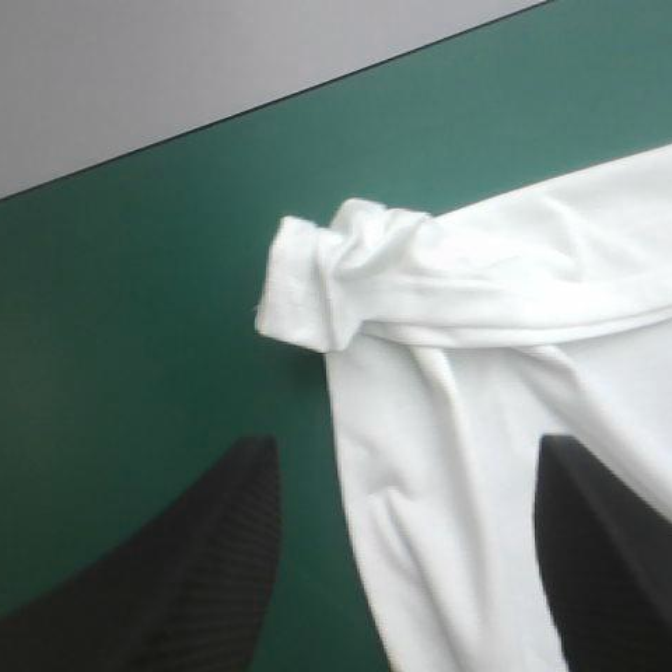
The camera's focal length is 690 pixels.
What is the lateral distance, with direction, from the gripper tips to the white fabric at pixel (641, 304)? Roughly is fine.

Right 0.12 m

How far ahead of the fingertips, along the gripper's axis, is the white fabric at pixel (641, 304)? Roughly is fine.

0.22 m

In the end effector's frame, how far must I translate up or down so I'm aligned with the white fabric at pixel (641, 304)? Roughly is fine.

Down 0.05 m

